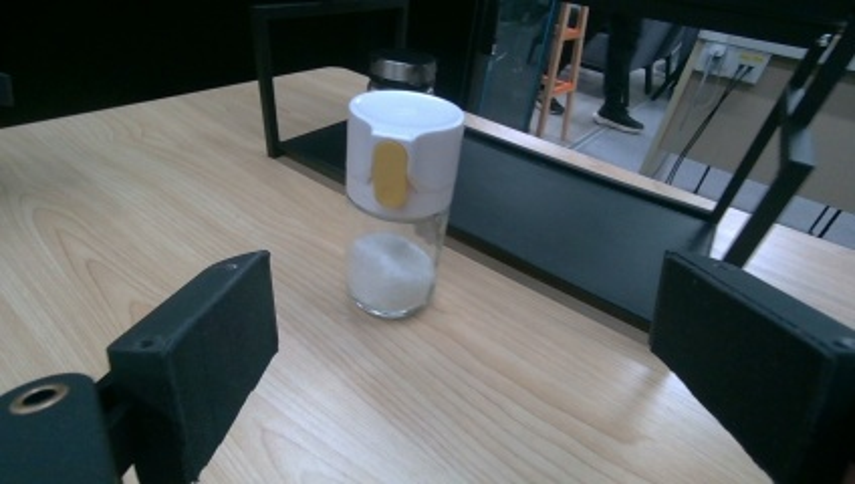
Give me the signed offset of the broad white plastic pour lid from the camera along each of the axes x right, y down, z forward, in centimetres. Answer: (-1.0, -5.4, 20.1)
